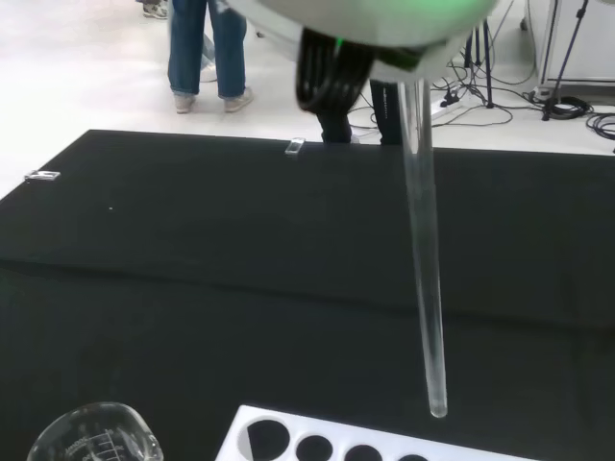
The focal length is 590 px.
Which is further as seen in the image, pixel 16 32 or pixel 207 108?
pixel 16 32

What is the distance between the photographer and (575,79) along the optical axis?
265.7 centimetres

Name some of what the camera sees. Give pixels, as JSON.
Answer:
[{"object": "rod", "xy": [423, 250]}]

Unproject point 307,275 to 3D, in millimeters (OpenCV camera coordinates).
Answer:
(-3, 46, 614)

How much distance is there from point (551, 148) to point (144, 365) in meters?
2.24

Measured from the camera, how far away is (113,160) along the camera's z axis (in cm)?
85.6

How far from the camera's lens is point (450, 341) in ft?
1.73

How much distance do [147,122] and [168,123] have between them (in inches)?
4.16

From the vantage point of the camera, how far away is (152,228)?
706 mm

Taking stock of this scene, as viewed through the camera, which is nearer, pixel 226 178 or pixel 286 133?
pixel 226 178

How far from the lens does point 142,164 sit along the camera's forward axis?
839mm

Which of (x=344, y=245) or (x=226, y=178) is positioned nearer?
(x=344, y=245)

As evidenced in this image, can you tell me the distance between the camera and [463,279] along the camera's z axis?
593 millimetres

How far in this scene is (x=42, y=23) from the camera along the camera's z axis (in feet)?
13.68

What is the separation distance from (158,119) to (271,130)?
57.0 cm

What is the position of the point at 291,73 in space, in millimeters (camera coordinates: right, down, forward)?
(-99, -842, 3125)

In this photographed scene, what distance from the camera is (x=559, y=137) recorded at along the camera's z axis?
2.47 meters

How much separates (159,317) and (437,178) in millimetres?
394
